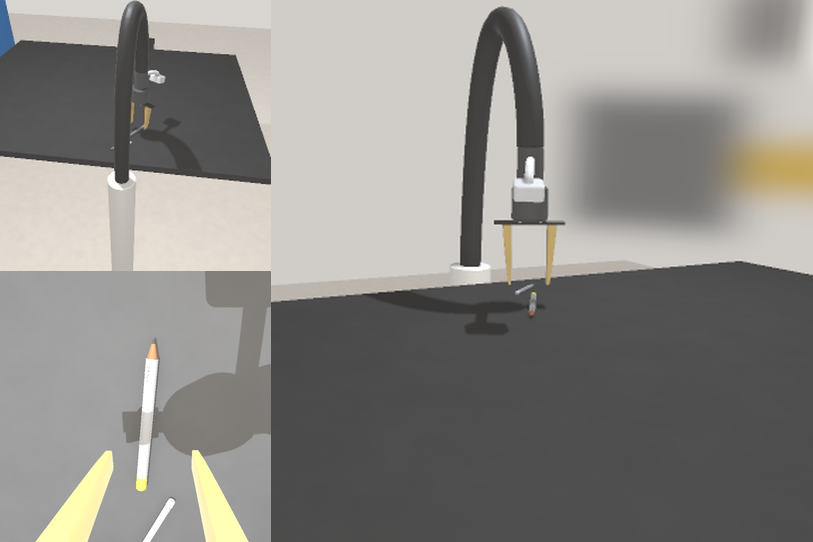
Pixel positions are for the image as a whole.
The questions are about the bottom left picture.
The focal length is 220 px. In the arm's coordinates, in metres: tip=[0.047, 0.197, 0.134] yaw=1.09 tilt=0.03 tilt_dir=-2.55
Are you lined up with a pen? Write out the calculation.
Pen: pixel (147, 416)
Going straight down, the gripper lands at: (155, 438)
Gap right in the image ≈ -0.005 m
Gap up in the image ≈ 0.025 m
Image right, in the arm's axes = (cos(yaw), sin(yaw)) = (cos(1.09), sin(1.09)) = (0.462, 0.887)
Image up, in the arm's axes = (-sin(yaw), cos(yaw)) = (-0.887, 0.462)
Move = gap right × image right + gap up × image up = -0.005 × (0.462, 0.887) + 0.025 × (-0.887, 0.462) = (-0.024, 0.007) m
New position = tip + move = (0.047, 0.197) + (-0.024, 0.007) = (0.023, 0.204) m
Length of the move = √((-0.024)² + 0.007²) = 0.025 m
Lined up (within 0.02 m)? 0.025 ≥ 0.02, so no
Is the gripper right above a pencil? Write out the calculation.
Pencil: pixel (160, 520)
Going straight down, the gripper lands at: (155, 438)
Gap right in the image ≈ 0.003 m
Gap up in the image ≈ -0.088 m
Image right, in the arm's axes = (cos(yaw), sin(yaw)) = (cos(1.09), sin(1.09)) = (0.462, 0.887)
Image up, in the arm's axes = (-sin(yaw), cos(yaw)) = (-0.887, 0.462)
Move = gap right × image right + gap up × image up = 0.003 × (0.462, 0.887) + (-0.088) × (-0.887, 0.462) = (0.079, -0.038) m
New position = tip + move = (0.047, 0.197) + (0.079, -0.038) = (0.126, 0.159) m
Length of the move = √(0.079² + (-0.038)²) = 0.088 m
Lined up (within 0.02 m)? 0.088 ≥ 0.02, so no
